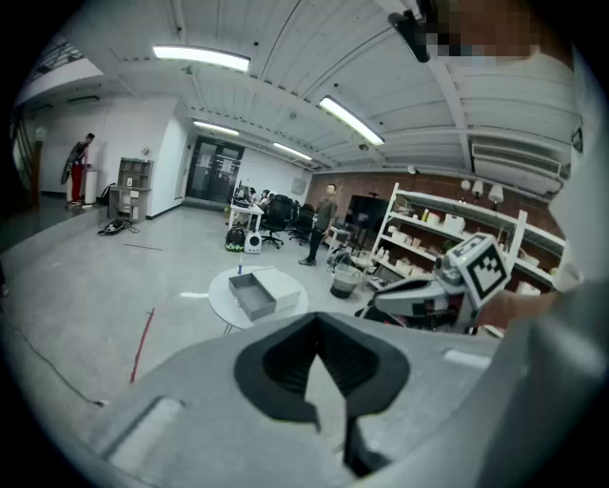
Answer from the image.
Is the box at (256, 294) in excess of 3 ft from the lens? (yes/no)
no
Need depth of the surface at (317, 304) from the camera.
Somewhere near 5.7 ft.
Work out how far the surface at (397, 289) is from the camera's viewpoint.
Somewhere near 0.7 ft.
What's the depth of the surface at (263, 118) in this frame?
Close to 9.2 ft.
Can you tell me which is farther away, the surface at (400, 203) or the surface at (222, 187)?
It's the surface at (222, 187).
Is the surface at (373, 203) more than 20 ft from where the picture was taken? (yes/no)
no
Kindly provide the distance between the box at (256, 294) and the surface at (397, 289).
Approximately 2.1 ft.
